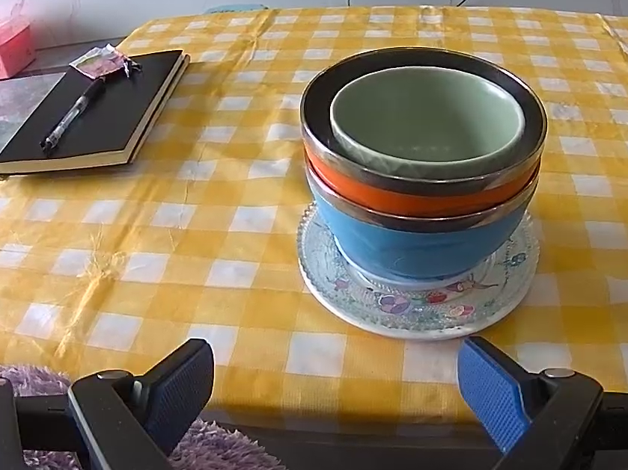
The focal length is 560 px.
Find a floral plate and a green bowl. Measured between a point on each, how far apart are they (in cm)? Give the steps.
Floral plate: at (446, 311), depth ≈ 29.6 cm
Green bowl: at (417, 119), depth ≈ 29.7 cm
Difference in the image plane ≈ 10.5 cm
Depth difference = 29.7 - 29.6 = 0.1 cm
Distance = sqrt(difference in the image plane^2 + depth difference^2) = sqrt(10.5^2 + 0.1^2) = 10.5 cm
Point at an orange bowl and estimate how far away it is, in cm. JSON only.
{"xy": [397, 204], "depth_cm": 24.5}
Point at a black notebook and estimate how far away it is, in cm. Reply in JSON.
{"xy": [109, 133], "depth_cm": 45.0}
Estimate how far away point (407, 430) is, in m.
0.271
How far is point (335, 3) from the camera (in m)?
1.661
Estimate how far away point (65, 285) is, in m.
0.347
